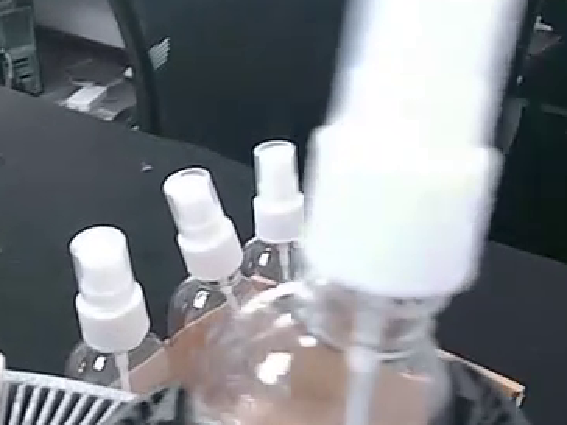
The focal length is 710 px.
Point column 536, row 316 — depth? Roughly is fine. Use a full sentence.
The camera is separated from point column 536, row 316 by 404mm.
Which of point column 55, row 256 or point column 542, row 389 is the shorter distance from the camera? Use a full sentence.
Of point column 55, row 256 and point column 542, row 389, the one in front from the camera's view is point column 542, row 389.
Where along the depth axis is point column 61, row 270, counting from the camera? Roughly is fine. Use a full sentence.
The camera's distance to point column 61, row 270 comes out to 421mm.
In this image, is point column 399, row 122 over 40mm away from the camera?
yep
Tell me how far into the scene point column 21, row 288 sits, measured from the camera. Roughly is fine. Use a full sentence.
The estimated depth of point column 21, row 288 from the camera is 404mm.
